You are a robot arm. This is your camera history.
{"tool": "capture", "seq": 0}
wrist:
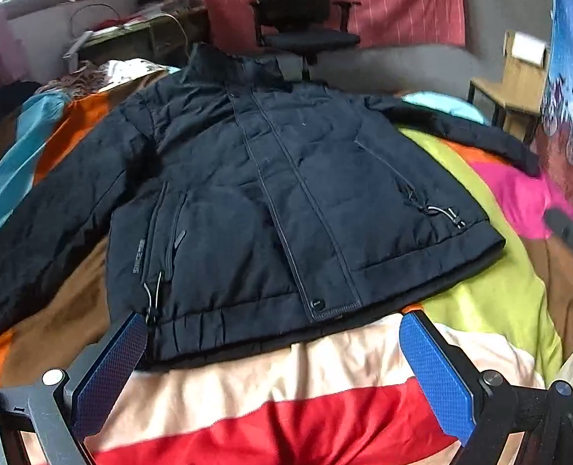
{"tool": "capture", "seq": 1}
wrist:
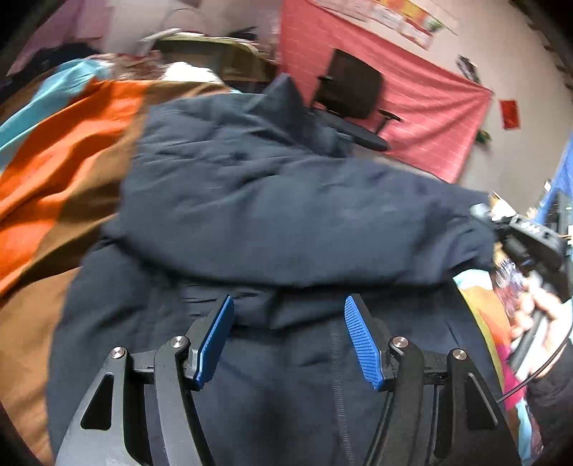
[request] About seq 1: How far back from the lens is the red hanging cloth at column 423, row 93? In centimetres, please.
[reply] 121.4 cm
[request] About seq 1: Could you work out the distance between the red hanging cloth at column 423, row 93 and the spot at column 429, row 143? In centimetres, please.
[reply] 46.4 cm
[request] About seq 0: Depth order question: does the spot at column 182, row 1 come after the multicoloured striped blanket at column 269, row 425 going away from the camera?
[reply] Yep
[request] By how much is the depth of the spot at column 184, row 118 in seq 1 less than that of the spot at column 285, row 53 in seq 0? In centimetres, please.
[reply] 147.8 cm
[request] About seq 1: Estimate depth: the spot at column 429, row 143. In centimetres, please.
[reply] 149.0 cm
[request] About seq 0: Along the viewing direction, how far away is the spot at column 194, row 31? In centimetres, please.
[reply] 135.6 cm
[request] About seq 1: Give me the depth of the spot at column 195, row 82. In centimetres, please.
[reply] 33.3 cm
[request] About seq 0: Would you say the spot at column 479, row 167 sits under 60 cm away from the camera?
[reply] Yep
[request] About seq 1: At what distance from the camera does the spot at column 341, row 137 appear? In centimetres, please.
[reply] 43.2 cm
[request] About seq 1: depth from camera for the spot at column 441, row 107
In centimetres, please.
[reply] 124.4 cm
